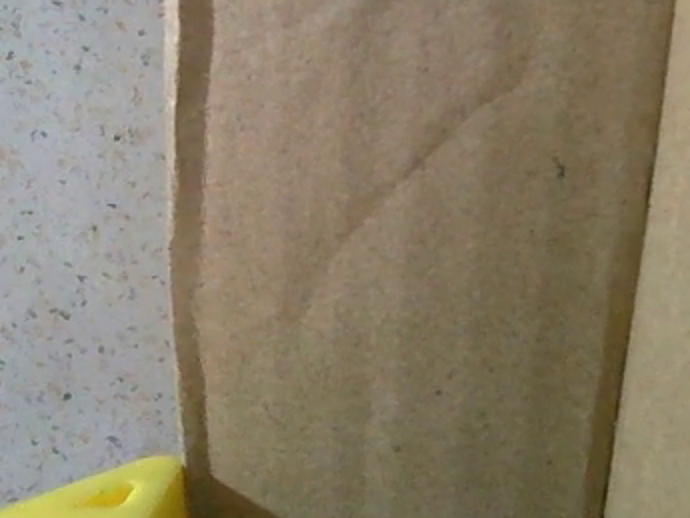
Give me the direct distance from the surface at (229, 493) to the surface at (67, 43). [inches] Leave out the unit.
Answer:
8.0
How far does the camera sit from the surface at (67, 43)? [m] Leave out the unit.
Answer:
0.249
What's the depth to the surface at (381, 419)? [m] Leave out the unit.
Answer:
0.075
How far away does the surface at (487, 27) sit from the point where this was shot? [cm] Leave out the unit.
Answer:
6.1
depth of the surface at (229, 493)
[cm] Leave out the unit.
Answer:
8.5
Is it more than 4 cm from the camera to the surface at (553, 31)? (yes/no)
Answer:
yes
